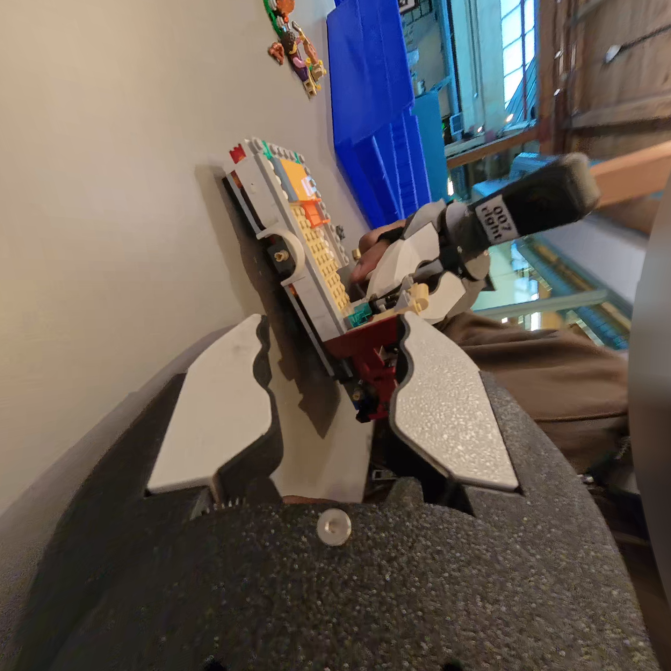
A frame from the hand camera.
Is the point at (432, 139) nearer the camera than the point at (293, 586), or is it the reverse? Answer: point at (293, 586)
Is the point at (151, 214) nearer the camera than the point at (430, 472), or is it the reverse? Answer: point at (430, 472)
Is the point at (129, 124) nearer the camera than the point at (540, 257), or is it the reverse? Answer: point at (129, 124)
What's the z-distance of the point at (268, 366) from the camera, in mm? Just the number. Answer: 104
